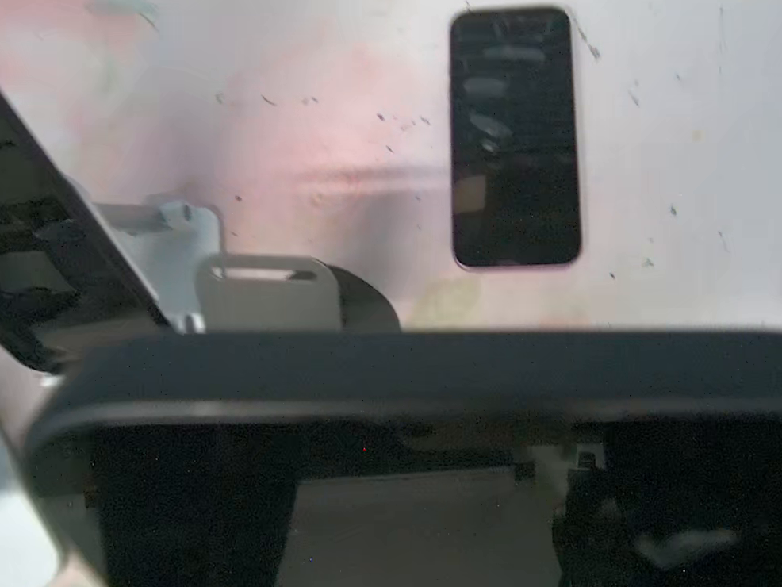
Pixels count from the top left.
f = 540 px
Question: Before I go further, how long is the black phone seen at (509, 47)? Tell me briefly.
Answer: Around 145 mm long.

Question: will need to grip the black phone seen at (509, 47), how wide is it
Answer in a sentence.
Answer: It measures about 71 mm.

